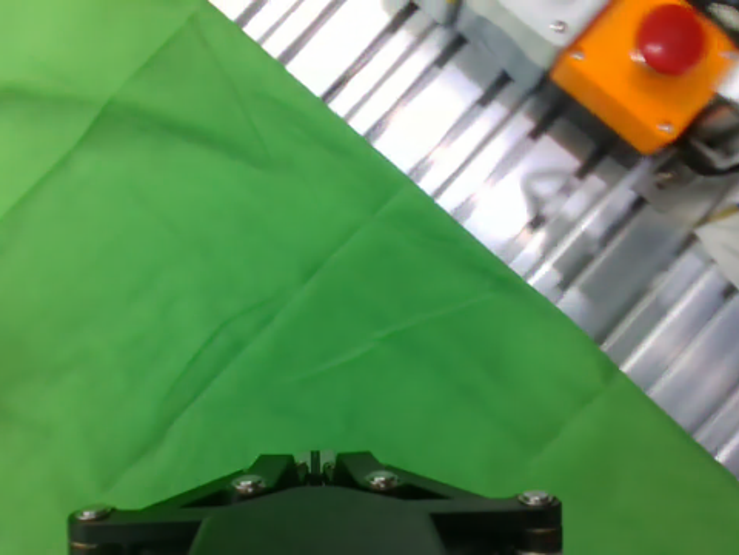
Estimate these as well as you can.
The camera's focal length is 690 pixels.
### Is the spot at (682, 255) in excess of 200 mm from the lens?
Yes.

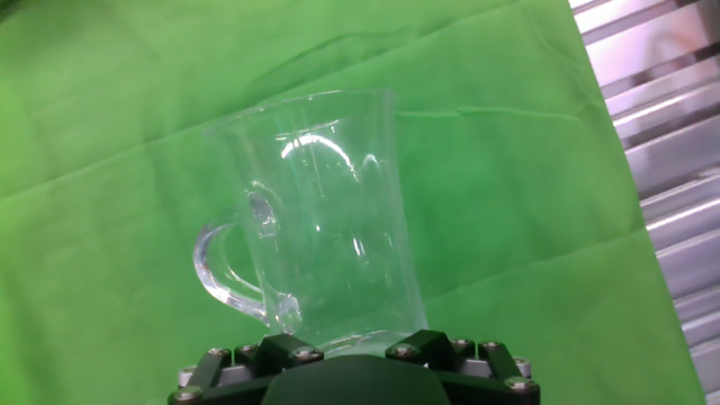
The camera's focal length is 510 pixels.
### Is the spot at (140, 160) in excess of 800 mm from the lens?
No.

